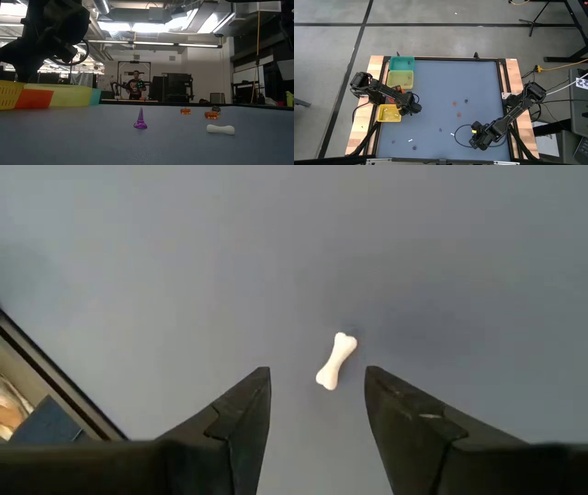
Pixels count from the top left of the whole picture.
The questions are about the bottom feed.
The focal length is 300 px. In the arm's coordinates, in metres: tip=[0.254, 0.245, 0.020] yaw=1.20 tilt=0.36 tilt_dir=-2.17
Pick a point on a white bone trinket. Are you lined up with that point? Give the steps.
White bone trinket: pixel (335, 360)
Where the gripper would land: (337, 354)
Offset right in the image ≈ -0.001 m
Offset up in the image ≈ -0.004 m
Image right, in the arm's axes = (cos(yaw), sin(yaw)) = (cos(1.20), sin(1.20)) = (0.362, 0.932)
Image up, in the arm's axes = (-sin(yaw), cos(yaw)) = (-0.932, 0.362)
Move = offset right × image right + offset up × image up = -0.001 × (0.362, 0.932) + (-0.004) × (-0.932, 0.362) = (0.003, -0.002) m
Target = tip + move = (0.254, 0.245) + (0.003, -0.002) = (0.257, 0.243) m
Length of the move = √(0.003² + (-0.002)²) = 0.004 m
Lined up (within 0.02 m)? 0.004 < 0.02, so yes
